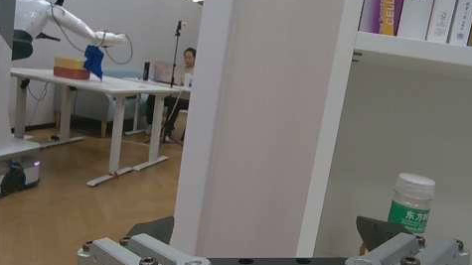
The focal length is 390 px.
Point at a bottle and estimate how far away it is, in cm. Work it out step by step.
Position in the image: (413, 196)
Opposite edges: (393, 198), (429, 207)
Apparent size = √((429 − 393)² + (207 − 198)²) = 37 px
Actual size ≈ 3.8 cm
Depth = focal length × actual size ÷ apparent size = 390 × 3.8 ÷ 37 = 40.1 cm
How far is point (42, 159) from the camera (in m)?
3.29
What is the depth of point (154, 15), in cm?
584.7
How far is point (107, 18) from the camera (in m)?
4.94
